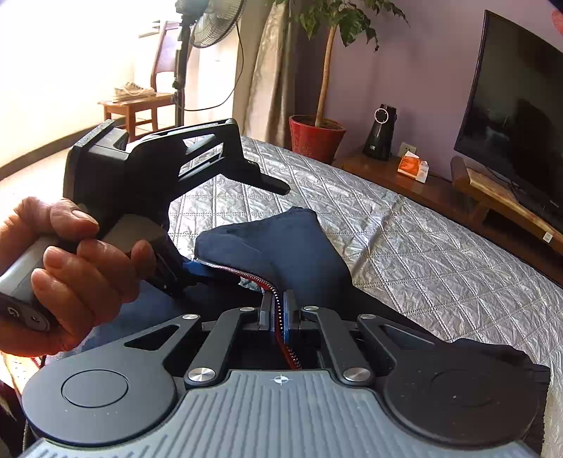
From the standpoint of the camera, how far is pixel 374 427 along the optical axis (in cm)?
3.9

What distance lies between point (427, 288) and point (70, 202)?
382 millimetres

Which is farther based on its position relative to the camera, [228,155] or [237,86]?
[237,86]

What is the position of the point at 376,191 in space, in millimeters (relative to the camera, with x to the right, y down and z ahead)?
(193, -93, 502)

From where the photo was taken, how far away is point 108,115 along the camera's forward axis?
46.65 inches

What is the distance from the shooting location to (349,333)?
76 millimetres

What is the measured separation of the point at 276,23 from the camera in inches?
35.53

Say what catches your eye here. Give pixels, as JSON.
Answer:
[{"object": "zipper", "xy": [277, 310]}]

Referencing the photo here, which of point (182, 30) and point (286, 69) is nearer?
point (182, 30)

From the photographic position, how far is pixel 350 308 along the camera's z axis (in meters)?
0.256

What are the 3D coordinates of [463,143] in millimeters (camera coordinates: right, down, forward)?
(718, -367, 806)

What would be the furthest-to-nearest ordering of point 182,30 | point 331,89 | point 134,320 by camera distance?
point 331,89 → point 182,30 → point 134,320

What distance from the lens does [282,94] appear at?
3.631 feet

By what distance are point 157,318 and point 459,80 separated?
1425mm

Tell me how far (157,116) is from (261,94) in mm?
867

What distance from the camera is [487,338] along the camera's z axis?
0.794 feet

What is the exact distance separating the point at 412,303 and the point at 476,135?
0.899m

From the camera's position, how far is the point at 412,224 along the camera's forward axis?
42.5 centimetres
